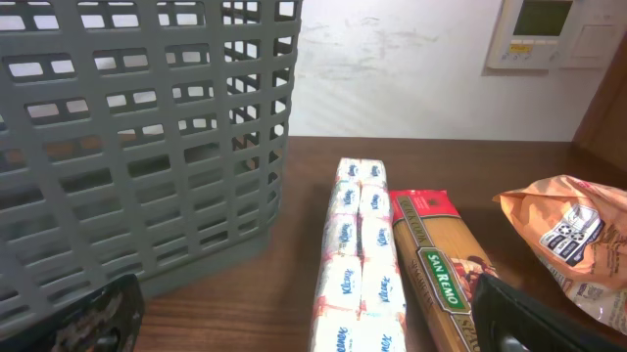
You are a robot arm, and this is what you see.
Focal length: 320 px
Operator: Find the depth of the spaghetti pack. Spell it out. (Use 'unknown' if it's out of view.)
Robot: twenty-nine centimetres
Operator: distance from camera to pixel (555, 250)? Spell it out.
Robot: twenty-nine centimetres
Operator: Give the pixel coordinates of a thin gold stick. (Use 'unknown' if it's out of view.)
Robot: unknown
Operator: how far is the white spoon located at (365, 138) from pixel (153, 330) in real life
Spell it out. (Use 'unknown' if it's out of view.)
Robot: unknown
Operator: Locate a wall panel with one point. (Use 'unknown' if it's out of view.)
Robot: (544, 30)
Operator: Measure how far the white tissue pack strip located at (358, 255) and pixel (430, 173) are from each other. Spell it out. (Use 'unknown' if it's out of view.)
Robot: thirty-one centimetres
